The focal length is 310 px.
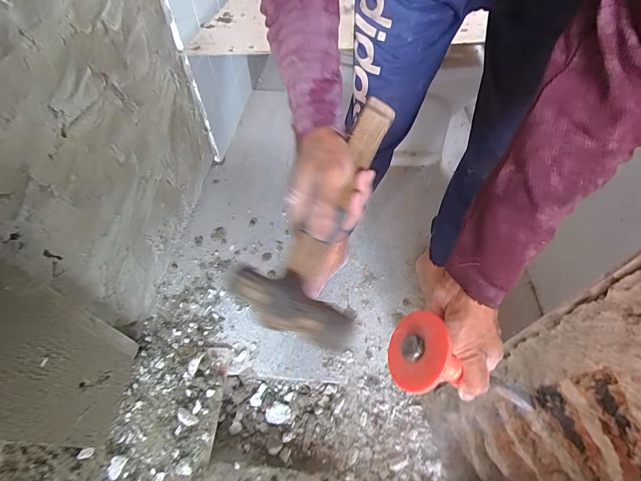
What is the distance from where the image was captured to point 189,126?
37.15 inches

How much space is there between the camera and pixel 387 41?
1.519 ft

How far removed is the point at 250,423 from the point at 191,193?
0.676 metres

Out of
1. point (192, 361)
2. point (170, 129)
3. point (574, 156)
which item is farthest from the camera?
point (170, 129)

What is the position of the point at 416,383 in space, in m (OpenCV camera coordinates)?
(0.089, 0.132, 0.288)

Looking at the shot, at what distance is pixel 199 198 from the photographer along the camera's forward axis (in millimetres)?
1033

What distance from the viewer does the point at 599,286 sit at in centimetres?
29.1

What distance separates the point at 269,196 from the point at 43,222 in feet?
2.152

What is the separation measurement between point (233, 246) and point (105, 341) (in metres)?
0.411

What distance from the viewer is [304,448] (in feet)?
2.159

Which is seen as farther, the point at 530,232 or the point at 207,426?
the point at 207,426

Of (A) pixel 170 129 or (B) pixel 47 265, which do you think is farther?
(A) pixel 170 129

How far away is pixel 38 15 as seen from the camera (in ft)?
1.559

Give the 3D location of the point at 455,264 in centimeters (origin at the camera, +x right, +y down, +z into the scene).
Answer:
(13.7, 2.5, 31.6)

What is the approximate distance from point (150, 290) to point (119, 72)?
504mm

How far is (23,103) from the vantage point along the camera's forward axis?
453mm

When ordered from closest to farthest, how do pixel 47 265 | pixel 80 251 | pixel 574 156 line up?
pixel 574 156 < pixel 47 265 < pixel 80 251

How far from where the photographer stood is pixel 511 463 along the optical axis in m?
0.448

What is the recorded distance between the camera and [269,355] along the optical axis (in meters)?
0.766

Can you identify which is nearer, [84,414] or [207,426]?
[84,414]

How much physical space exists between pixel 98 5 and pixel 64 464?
87.8 cm

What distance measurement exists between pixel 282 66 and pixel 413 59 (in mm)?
264

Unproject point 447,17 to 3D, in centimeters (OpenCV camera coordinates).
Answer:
(18.0, -31.4, 43.9)
